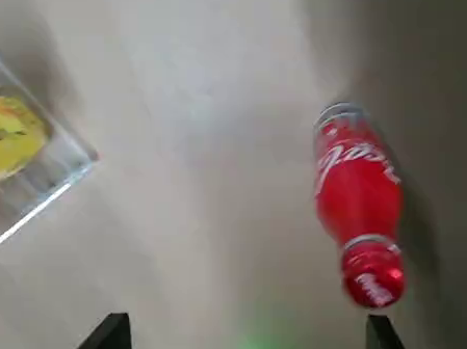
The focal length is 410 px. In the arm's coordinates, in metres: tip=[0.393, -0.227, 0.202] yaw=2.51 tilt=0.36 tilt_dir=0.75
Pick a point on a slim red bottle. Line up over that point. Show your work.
Slim red bottle: pixel (357, 187)
Going straight down, the gripper lands at: (283, 135)
Offset right in the image: about 0.048 m
Offset up in the image: about 0.016 m (as if seen from straight overhead; perspective puts the point's pixel below the landing spot)
Image right, in the arm's axes = (cos(yaw), sin(yaw)) = (cos(2.51), sin(2.51)) = (-0.807, 0.590)
Image up, in the arm's axes = (-sin(yaw), cos(yaw)) = (-0.590, -0.807)
Move = offset right * image right + offset up * image up = 0.048 * (-0.807, 0.590) + 0.016 * (-0.590, -0.807) = (-0.048, 0.015) m
Target = tip + move = (0.393, -0.227) + (-0.048, 0.015) = (0.345, -0.212) m
Length of the move = sqrt((-0.048)^2 + 0.015^2) = 0.050 m
Lined up to begin with (within 0.02 m)? 0.050 >= 0.02, so no
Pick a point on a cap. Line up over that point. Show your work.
Cap: pixel (372, 275)
Going straight down, the gripper lands at: (283, 135)
Offset right in the image: about 0.050 m
Offset up in the image: about 0.002 m
Image right, in the arm's axes = (cos(yaw), sin(yaw)) = (cos(2.51), sin(2.51)) = (-0.807, 0.590)
Image up, in the arm's axes = (-sin(yaw), cos(yaw)) = (-0.590, -0.807)
Move = offset right * image right + offset up * image up = 0.050 * (-0.807, 0.590) + 0.002 * (-0.590, -0.807) = (-0.042, 0.028) m
Target = tip + move = (0.393, -0.227) + (-0.042, 0.028) = (0.351, -0.199) m
Length of the move = sqrt((-0.042)^2 + 0.028^2) = 0.050 m
Lined up to begin with (within 0.02 m)? 0.050 >= 0.02, so no
